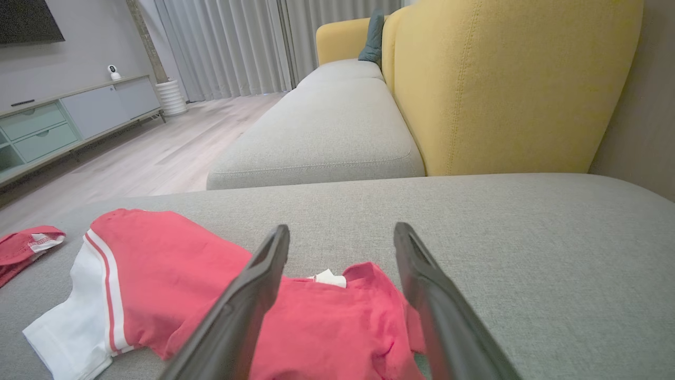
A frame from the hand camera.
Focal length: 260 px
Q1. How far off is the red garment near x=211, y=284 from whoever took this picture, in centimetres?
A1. 22.3

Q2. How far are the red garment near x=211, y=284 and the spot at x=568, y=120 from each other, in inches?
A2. 24.0

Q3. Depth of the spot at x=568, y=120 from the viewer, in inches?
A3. 17.7

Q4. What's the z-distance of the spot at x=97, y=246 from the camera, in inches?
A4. 11.0

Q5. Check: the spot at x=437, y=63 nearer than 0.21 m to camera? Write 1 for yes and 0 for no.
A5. 0

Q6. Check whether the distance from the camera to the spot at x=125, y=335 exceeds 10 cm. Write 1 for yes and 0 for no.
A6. 1

